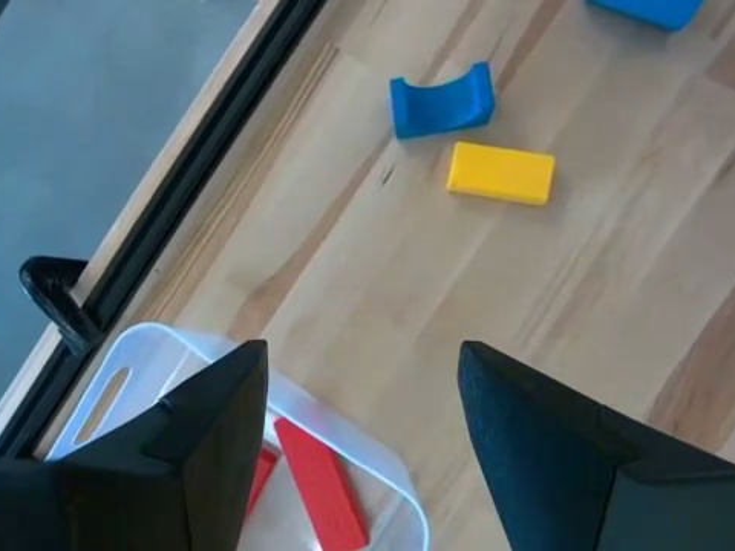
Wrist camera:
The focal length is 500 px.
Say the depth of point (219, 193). roughly 14 in
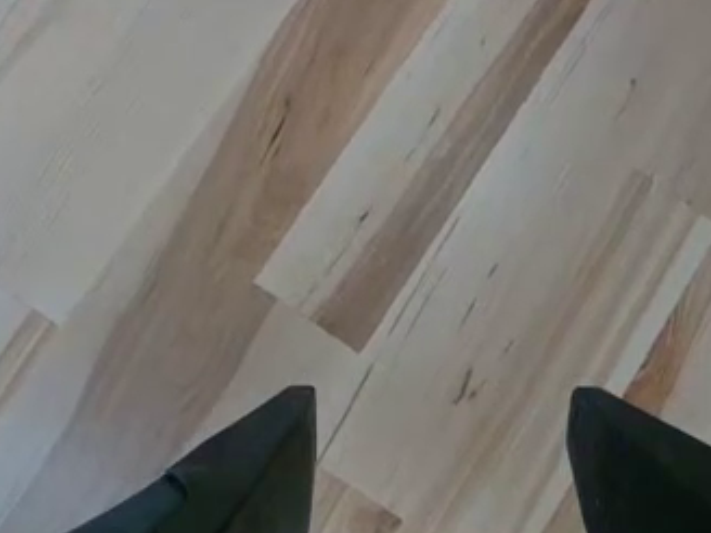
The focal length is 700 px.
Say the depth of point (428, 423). roughly 10 in
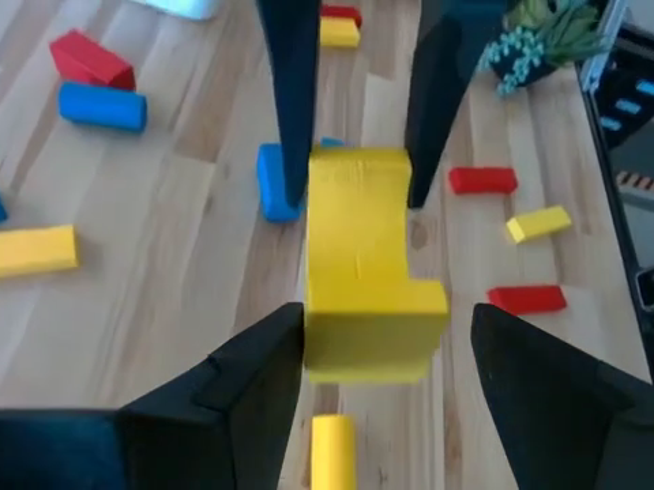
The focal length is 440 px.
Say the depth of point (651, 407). roughly 2 in
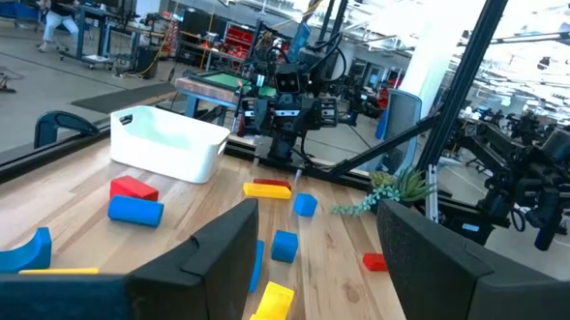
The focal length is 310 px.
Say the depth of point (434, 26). roughly 141 in
